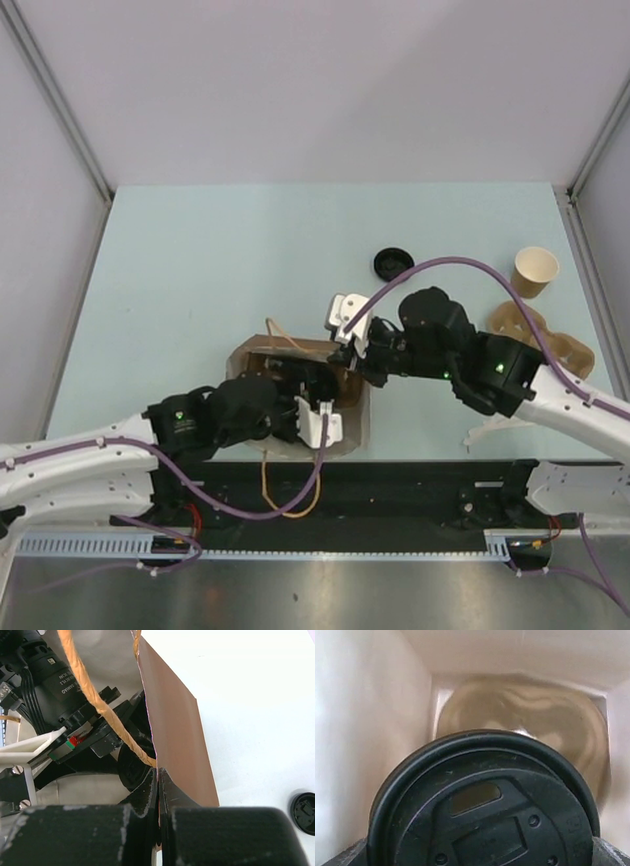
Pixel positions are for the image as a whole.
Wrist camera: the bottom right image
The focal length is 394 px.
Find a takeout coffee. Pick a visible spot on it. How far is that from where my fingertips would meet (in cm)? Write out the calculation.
Where the fingertips would meet: at (483, 848), depth ~ 14.9 cm
Takeout coffee: at (483, 844), depth ~ 13.3 cm
Forward = object depth - fingertip depth = 13.3 - 14.9 = -1.6 cm
Right of the fingertips ~ 0.0 cm
Down from the fingertips ~ -0.3 cm
Distance = sqrt(forward**2 + right**2 + down**2) = sqrt((-1.6)**2 + 0.0**2 + (-0.3)**2) = 1.6 cm
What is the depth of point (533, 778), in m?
0.129
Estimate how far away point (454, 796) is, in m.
0.127
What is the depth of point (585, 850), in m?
0.142
